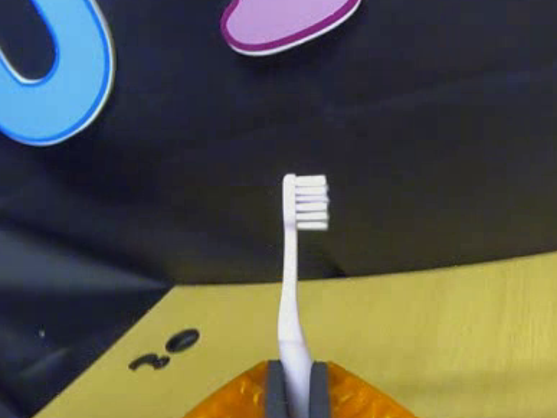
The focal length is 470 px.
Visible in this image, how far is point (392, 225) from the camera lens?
0.466m

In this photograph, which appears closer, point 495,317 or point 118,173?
point 495,317

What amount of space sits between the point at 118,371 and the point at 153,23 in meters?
0.500

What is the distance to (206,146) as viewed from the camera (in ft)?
1.514

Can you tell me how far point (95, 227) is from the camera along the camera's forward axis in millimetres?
645

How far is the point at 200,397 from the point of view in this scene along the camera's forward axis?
48.0 centimetres

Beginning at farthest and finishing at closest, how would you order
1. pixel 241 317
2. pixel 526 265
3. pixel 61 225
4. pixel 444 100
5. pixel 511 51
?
pixel 61 225 → pixel 241 317 → pixel 526 265 → pixel 444 100 → pixel 511 51

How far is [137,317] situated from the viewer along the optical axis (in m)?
0.756

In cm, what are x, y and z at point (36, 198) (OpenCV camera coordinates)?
(-36.3, -1.1, 63.3)

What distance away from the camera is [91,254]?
27.94 inches

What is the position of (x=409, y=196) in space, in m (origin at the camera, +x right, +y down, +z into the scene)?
(0.124, -0.012, 0.428)

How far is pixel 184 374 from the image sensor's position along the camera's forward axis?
530mm

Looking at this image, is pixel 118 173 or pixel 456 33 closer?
pixel 456 33

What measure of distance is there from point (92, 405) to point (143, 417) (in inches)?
3.65

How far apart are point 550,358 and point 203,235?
0.430 m

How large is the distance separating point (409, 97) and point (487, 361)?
0.873 feet

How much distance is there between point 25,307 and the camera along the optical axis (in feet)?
2.473

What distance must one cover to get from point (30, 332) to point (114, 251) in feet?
1.012

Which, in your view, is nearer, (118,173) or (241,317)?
(118,173)

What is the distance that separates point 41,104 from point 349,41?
36.3cm

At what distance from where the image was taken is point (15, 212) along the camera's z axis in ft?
2.163

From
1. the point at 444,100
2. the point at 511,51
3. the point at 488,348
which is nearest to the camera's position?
the point at 511,51

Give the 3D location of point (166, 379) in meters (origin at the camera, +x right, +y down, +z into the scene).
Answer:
(-0.137, 0.242, 0.530)
